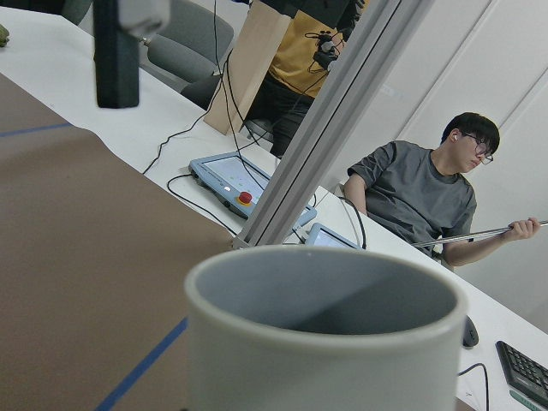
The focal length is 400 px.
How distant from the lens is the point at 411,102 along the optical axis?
7.471 feet

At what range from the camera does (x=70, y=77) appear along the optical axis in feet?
3.594

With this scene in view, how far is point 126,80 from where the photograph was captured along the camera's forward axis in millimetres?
100

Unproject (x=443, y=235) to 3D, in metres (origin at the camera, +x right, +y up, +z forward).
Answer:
(0.707, -0.134, 1.667)

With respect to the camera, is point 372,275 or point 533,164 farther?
point 533,164

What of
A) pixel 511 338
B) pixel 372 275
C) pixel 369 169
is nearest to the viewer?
pixel 372 275

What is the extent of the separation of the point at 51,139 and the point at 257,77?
715 millimetres

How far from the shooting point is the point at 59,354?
367mm

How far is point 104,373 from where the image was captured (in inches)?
14.67

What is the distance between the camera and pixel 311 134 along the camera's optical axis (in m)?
0.519

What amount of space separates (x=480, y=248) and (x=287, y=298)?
5.025 ft

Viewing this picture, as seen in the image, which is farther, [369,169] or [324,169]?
[369,169]

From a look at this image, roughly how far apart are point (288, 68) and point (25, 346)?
1445 millimetres

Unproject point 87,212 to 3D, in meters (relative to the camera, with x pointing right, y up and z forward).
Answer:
(-0.254, -0.012, 0.538)

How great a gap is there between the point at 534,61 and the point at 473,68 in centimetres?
28.5

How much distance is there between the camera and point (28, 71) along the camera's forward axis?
1010 millimetres

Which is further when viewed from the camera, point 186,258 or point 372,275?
point 186,258

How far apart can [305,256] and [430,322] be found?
51 millimetres

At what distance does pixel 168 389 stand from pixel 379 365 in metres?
0.356

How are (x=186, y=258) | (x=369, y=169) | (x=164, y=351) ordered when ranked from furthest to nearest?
(x=369, y=169) → (x=186, y=258) → (x=164, y=351)

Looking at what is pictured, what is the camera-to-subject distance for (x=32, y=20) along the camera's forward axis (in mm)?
1312

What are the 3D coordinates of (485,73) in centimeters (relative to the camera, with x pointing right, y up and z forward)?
(111.7, 69.7, 210.2)

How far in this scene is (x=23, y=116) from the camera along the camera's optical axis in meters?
0.649
